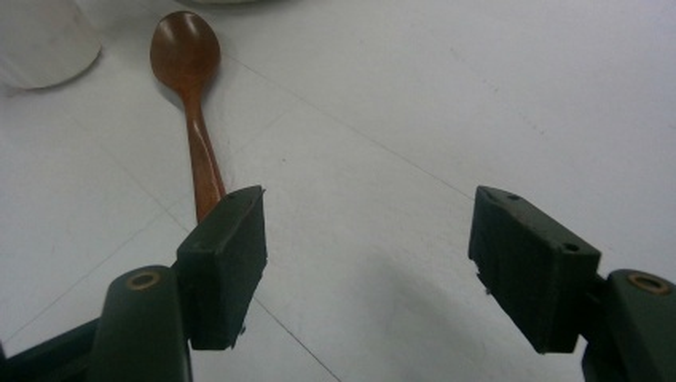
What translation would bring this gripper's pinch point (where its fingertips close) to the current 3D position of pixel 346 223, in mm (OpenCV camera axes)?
(-5, 8, 41)

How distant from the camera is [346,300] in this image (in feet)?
0.446

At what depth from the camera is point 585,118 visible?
0.178 metres

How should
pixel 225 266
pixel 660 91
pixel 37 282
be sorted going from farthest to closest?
pixel 660 91, pixel 37 282, pixel 225 266

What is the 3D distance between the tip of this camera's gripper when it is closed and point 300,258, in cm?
4.7

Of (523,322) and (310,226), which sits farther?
(310,226)

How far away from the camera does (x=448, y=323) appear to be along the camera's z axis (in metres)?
0.129

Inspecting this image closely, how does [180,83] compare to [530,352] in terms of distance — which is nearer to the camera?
[530,352]

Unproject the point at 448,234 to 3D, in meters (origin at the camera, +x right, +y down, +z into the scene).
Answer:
(0.048, 0.019, 0.148)

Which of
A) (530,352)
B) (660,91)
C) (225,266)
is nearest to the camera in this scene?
(225,266)

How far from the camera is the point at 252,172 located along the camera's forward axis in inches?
6.72

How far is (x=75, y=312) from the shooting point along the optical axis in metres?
0.140

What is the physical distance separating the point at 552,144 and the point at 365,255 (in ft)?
0.361

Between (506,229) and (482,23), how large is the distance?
0.193 m

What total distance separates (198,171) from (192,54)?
8.0cm

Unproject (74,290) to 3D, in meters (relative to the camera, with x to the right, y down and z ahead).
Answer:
(-0.111, 0.042, 0.145)

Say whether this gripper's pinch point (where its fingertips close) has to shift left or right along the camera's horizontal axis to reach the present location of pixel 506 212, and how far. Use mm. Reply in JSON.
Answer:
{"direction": "right", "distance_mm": 31}

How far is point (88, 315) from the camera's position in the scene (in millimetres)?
139

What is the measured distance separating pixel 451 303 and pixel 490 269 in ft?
0.169

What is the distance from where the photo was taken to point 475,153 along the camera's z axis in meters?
0.170

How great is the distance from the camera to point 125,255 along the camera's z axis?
15.2cm

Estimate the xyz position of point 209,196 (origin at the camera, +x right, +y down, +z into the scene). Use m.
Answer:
(-0.058, 0.003, 0.157)

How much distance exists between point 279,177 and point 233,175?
23 millimetres

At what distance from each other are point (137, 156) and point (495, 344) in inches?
7.33

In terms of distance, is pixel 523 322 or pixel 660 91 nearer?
pixel 523 322

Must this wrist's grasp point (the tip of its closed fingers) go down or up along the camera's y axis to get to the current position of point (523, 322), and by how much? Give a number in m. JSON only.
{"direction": "down", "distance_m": 0.022}

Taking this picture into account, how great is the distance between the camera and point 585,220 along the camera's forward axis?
0.486ft
